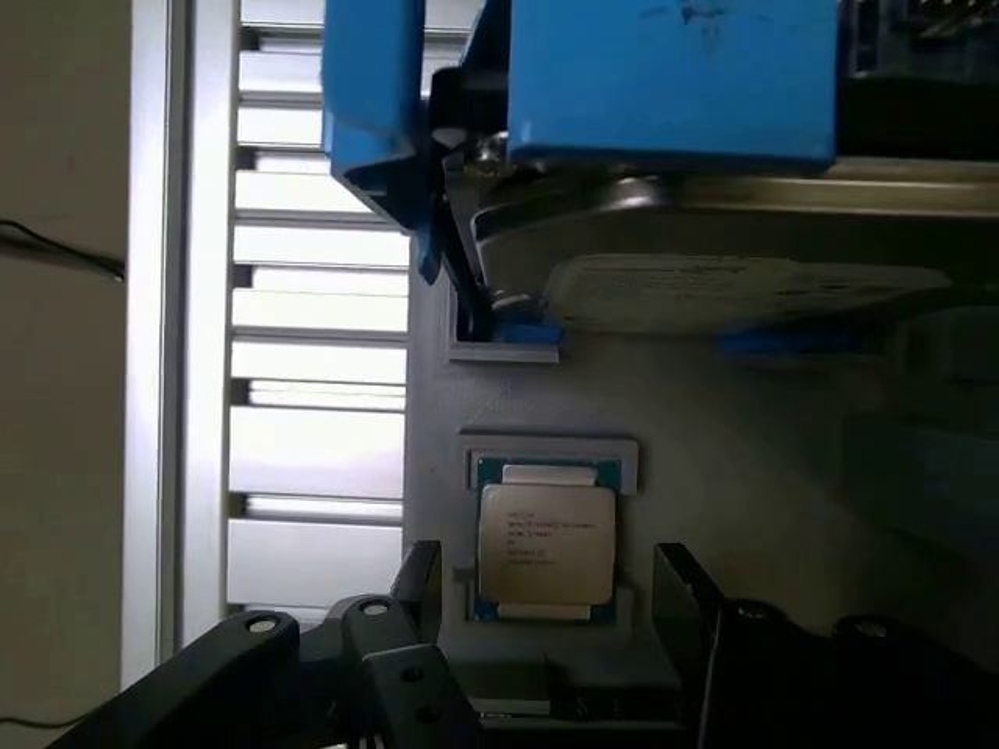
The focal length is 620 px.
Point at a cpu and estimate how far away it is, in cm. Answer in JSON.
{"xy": [543, 542], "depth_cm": 18.6}
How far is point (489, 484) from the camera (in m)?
0.189
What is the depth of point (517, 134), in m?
0.047
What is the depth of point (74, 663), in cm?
105.0
